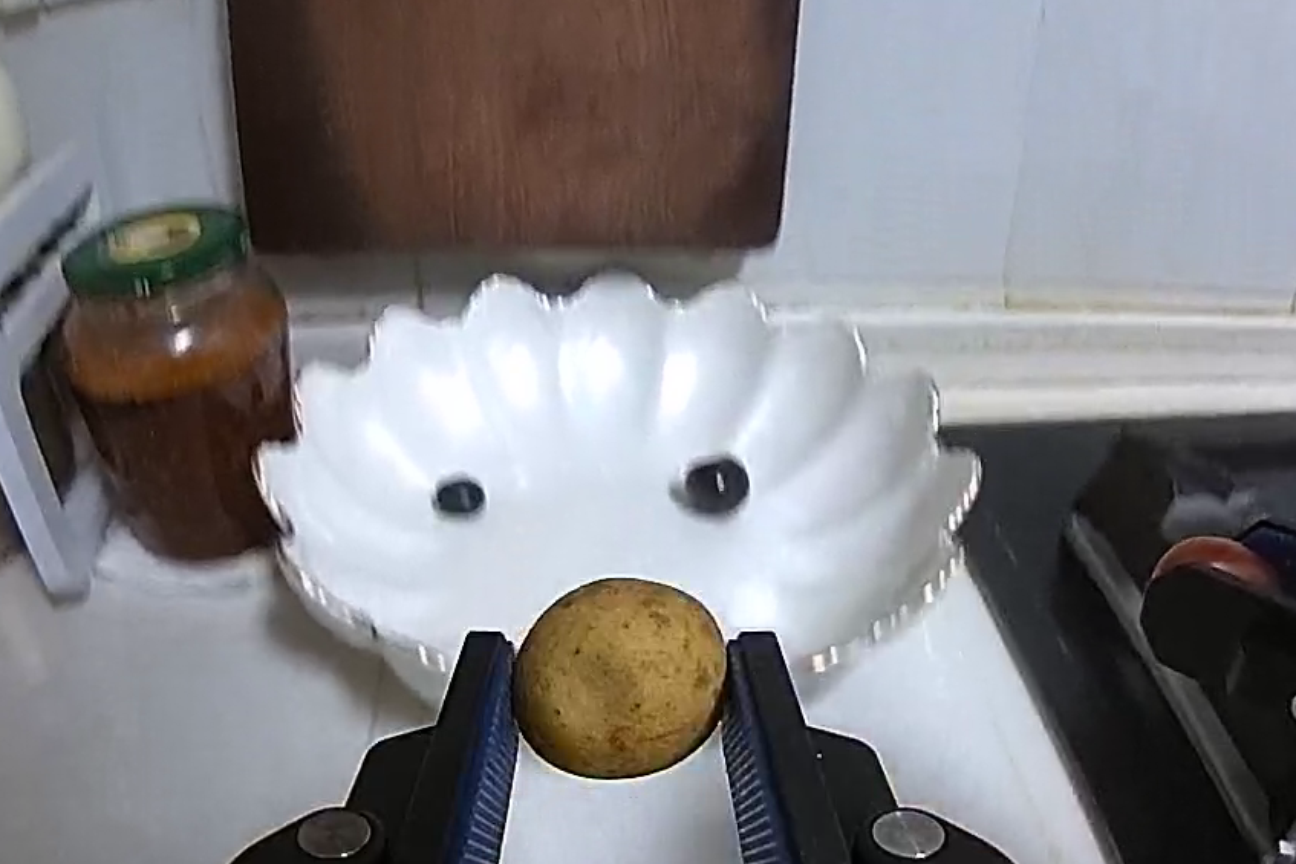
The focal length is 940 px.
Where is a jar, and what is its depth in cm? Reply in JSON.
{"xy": [173, 335], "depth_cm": 33.8}
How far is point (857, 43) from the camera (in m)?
0.440
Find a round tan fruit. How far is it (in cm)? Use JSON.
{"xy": [615, 693], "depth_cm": 10.6}
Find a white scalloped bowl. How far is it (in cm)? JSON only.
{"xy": [582, 404], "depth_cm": 47.8}
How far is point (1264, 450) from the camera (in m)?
0.390
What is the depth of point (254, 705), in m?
0.331
